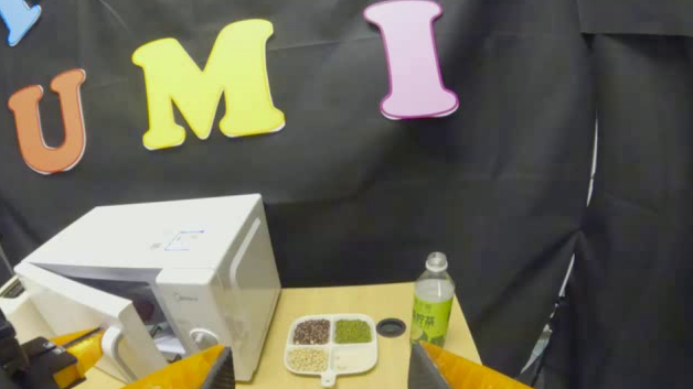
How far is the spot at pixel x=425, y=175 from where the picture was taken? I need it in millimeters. 780 mm.
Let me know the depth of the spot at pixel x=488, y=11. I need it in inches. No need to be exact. 25 in, roughly.
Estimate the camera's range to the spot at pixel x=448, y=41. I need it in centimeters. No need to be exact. 67 cm or so.
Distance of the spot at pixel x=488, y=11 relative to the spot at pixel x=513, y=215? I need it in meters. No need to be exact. roughly 0.55 m
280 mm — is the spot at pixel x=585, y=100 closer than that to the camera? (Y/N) N.
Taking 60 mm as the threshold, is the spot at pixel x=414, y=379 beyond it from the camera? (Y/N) Y.
